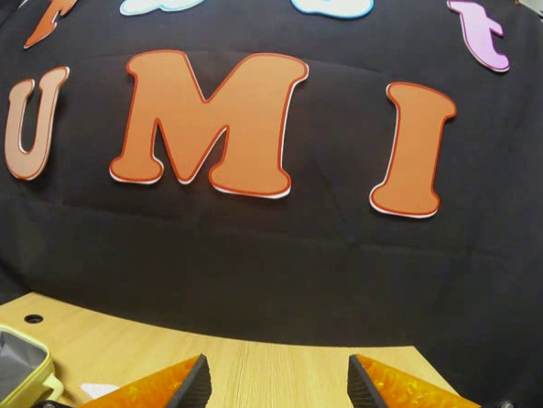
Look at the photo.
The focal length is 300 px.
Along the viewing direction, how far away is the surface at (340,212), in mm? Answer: 534 mm
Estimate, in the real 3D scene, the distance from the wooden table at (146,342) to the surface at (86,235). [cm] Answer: 30.1 cm
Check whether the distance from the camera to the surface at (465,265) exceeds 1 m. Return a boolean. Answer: false
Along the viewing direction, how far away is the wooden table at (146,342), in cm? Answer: 53.7 cm
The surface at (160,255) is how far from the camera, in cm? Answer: 56.3 cm
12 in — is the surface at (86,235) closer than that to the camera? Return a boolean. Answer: false
